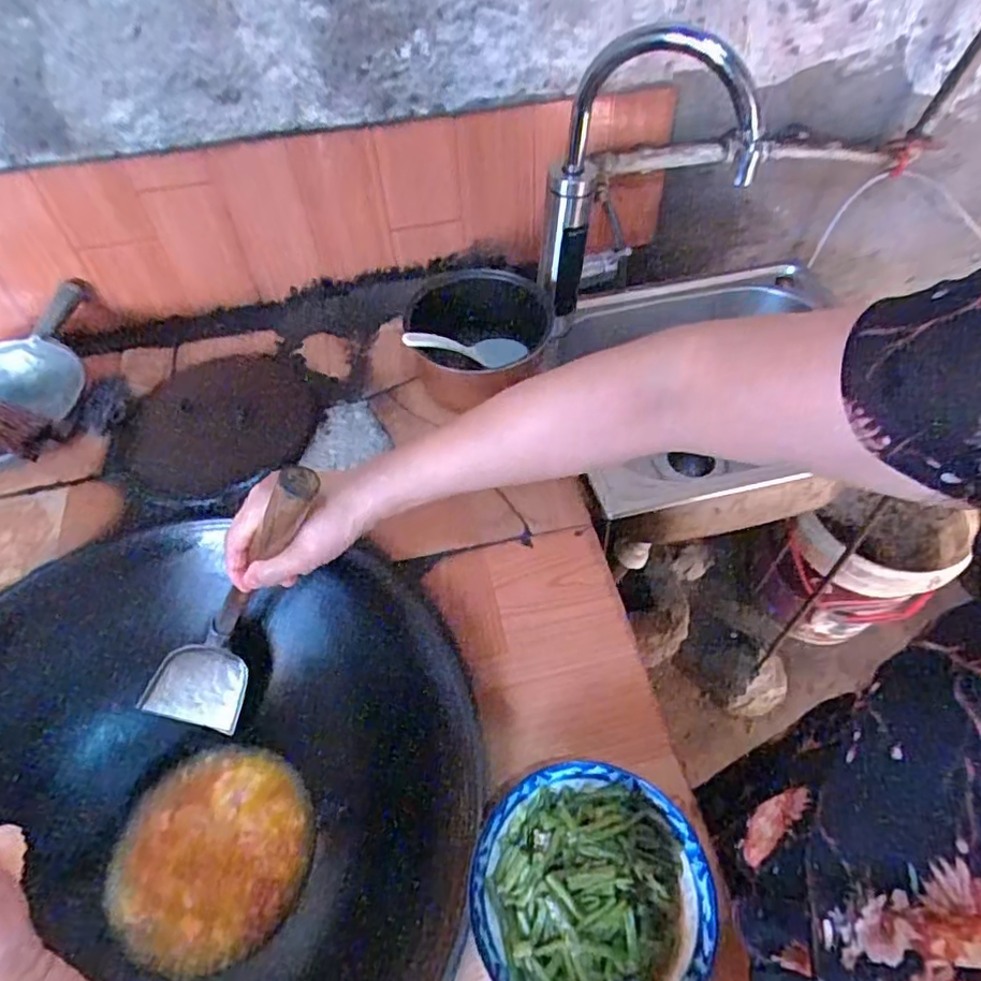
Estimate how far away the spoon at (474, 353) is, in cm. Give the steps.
Edge pixels: (401, 342), (528, 351)
True size parallel to the image plane ≈ 15.7 cm
Size in pixels = √((528 − 401)² + (351 − 342)²) = 127 px
Focal length ≈ 630 px
Distance from the camera = focal length × true size ÷ size in pixels = 630 × 15.7 ÷ 127 = 77.9 cm
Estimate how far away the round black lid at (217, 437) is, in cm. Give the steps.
Edge pixels: (114, 474), (308, 377)
True size parallel to the image plane ≈ 26.5 cm
Size in pixels = √((308 − 114)² + (474 − 377)²) = 217 px
Distance from the camera = focal length × true size ÷ size in pixels = 630 × 26.5 ÷ 217 = 76.9 cm
